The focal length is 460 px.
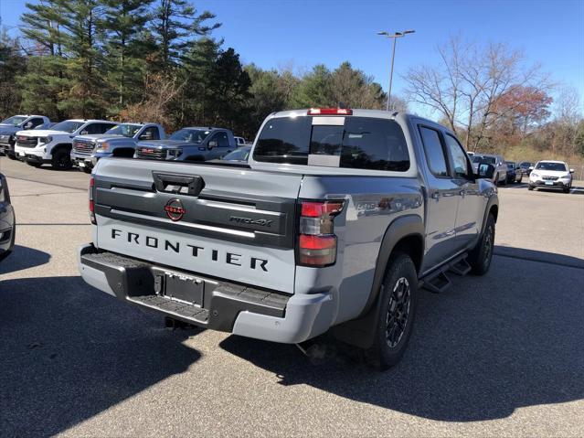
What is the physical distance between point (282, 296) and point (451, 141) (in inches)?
129

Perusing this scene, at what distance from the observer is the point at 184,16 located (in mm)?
41210

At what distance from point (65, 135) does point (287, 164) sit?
1561 centimetres

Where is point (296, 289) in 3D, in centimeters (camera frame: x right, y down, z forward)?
(3, 39, 256)

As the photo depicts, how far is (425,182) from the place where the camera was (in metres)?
3.87

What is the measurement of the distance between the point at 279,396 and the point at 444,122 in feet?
168

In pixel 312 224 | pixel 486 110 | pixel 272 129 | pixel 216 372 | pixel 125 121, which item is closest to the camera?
pixel 312 224

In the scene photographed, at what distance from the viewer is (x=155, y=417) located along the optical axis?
2721 millimetres

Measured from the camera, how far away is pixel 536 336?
429 centimetres

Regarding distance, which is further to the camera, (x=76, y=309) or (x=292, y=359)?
(x=76, y=309)

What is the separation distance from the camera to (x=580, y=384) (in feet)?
11.2

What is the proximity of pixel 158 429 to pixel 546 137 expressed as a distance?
232ft

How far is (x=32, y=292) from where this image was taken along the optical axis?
4.66 meters

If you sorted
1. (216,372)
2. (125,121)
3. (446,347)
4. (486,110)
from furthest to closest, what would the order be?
(486,110) > (125,121) > (446,347) > (216,372)

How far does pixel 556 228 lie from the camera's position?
11.2m

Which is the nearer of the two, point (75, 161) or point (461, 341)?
point (461, 341)

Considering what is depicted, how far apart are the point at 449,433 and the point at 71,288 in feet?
12.8

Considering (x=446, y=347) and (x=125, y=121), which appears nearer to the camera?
(x=446, y=347)

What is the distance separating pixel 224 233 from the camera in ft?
8.95

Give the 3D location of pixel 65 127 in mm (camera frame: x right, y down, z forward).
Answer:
(-9137, -3685, 18443)

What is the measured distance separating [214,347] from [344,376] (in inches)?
42.2

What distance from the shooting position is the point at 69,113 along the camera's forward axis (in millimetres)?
39604

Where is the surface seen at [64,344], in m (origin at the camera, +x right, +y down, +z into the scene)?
(-1.78, 0.98, 3.58)
